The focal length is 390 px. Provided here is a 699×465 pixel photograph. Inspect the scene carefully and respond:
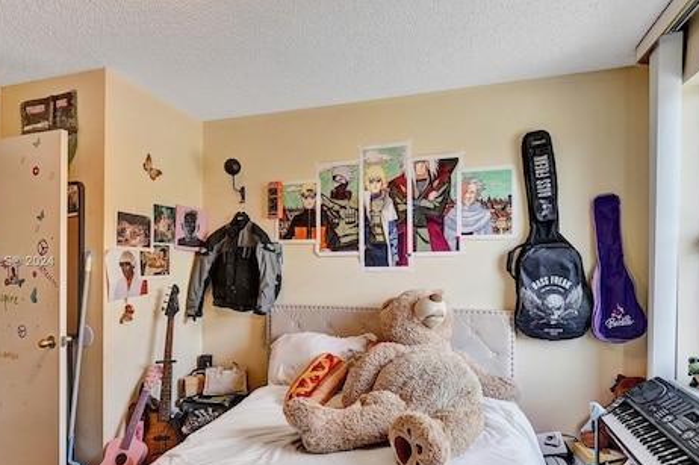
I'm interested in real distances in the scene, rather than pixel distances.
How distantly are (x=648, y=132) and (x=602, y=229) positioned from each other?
55 cm

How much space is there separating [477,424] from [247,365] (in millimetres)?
1684

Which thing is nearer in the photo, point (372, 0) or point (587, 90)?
point (372, 0)

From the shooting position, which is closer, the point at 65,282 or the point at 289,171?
the point at 65,282

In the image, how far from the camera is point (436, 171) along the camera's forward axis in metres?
2.40

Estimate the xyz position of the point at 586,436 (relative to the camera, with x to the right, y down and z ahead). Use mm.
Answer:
(1236, 1076, 1955)

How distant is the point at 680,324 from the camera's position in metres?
1.82

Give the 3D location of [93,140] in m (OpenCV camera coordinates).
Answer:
(-1.41, -0.50, 2.15)

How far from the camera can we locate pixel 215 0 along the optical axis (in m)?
1.61

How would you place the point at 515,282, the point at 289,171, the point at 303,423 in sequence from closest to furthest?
the point at 303,423, the point at 515,282, the point at 289,171

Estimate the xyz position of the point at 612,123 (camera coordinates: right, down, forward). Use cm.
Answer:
(143, -58, 218)

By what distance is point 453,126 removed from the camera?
2.41 meters

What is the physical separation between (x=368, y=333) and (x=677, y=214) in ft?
5.46

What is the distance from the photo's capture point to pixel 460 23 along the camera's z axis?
5.84 feet

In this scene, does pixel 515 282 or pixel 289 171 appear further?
pixel 289 171

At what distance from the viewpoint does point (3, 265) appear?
6.70ft

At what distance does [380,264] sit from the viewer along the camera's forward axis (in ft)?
8.03

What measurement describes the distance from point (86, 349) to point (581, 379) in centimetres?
275

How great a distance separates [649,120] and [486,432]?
68.4 inches

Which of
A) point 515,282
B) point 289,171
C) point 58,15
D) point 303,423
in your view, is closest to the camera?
point 303,423

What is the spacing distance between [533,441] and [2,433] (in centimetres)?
273

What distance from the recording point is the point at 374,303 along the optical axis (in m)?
2.44

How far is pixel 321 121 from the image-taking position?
264 centimetres
